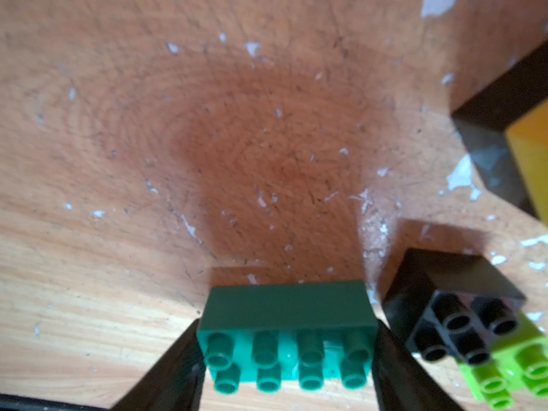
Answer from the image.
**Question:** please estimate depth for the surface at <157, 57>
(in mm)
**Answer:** Looks like 61 mm.

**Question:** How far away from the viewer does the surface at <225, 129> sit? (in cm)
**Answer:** Roughly 6.9 cm.

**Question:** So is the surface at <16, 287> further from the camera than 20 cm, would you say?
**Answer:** nope

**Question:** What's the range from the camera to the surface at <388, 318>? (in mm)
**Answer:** 93 mm or so.

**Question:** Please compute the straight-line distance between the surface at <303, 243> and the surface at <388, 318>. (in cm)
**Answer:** ~4.7 cm

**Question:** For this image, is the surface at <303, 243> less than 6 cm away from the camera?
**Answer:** nope

